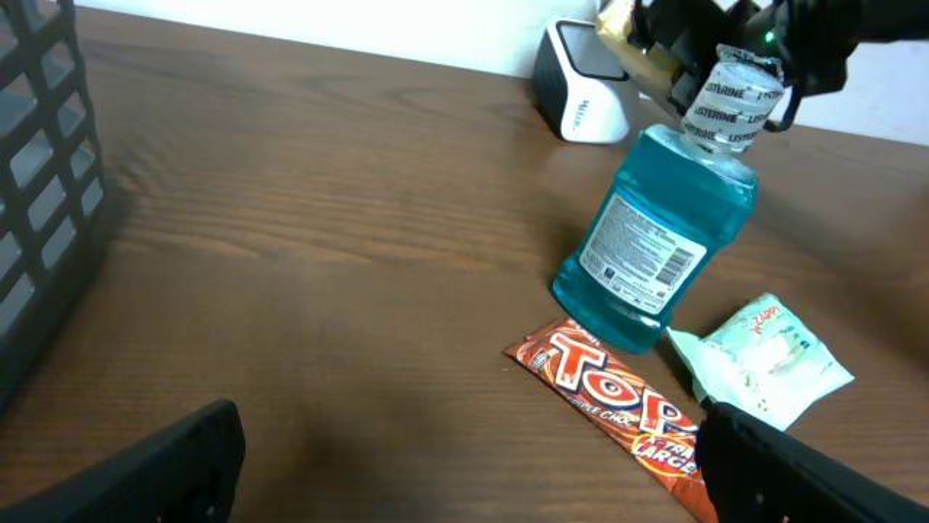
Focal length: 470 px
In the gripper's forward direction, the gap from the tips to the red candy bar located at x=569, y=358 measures 0.149 m.
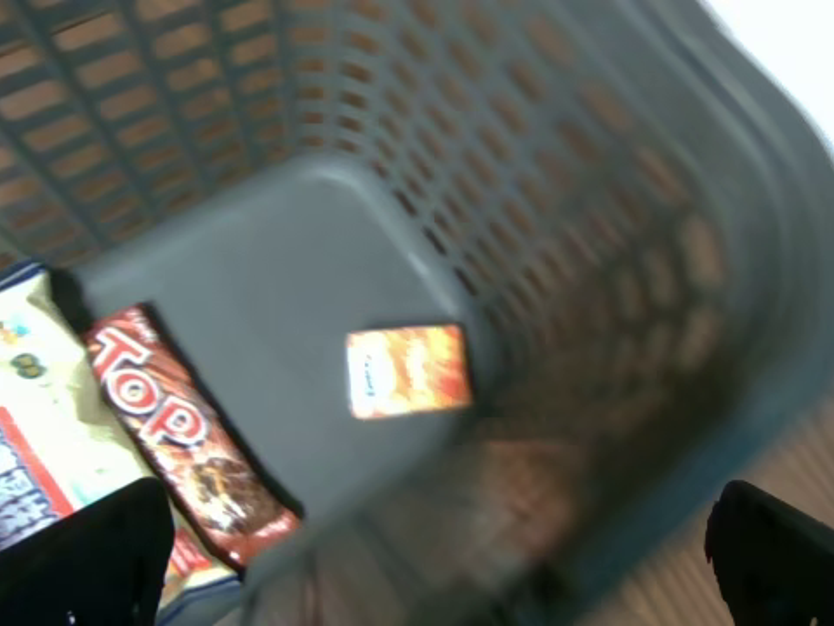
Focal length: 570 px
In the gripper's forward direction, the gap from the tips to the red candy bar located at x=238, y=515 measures 0.174 m.
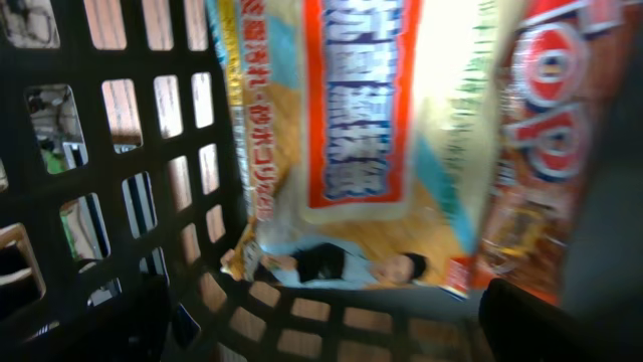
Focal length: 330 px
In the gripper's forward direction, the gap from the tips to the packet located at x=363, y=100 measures 0.054 m.
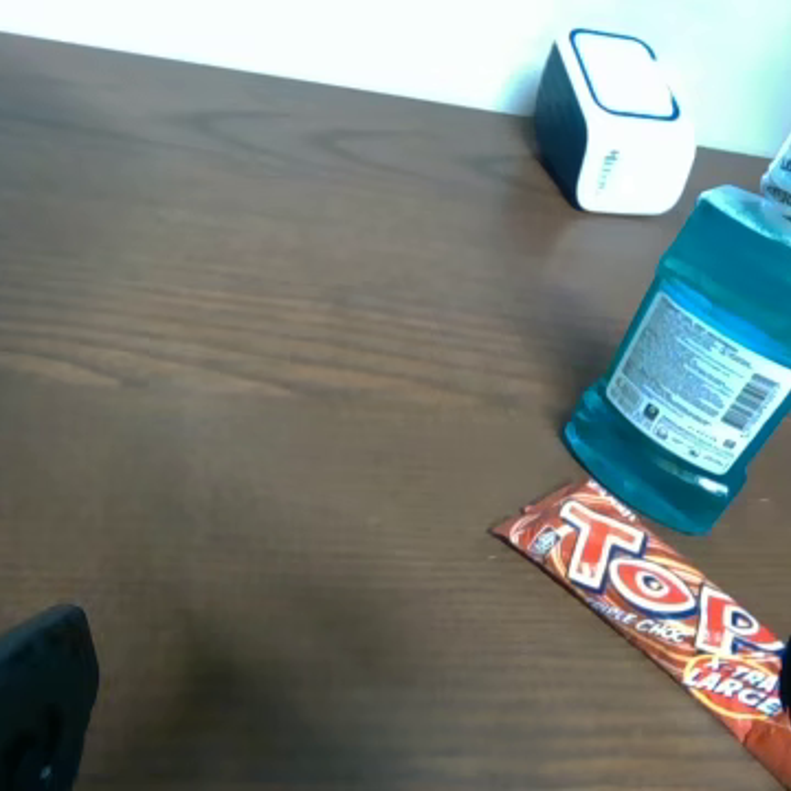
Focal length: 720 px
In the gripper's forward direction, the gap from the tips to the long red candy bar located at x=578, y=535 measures 0.160 m.
